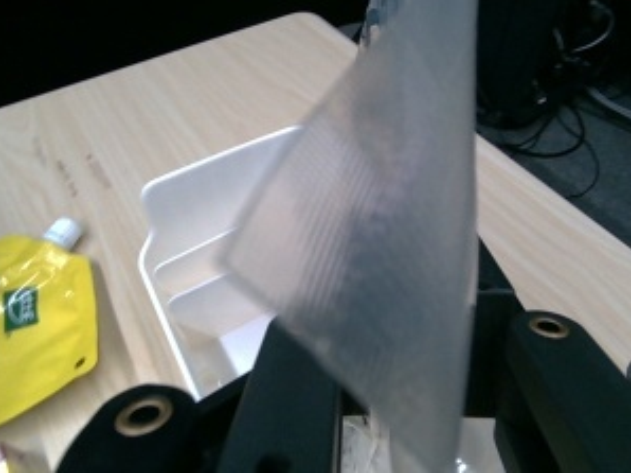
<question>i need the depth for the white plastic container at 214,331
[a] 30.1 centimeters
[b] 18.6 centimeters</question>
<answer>[a]</answer>
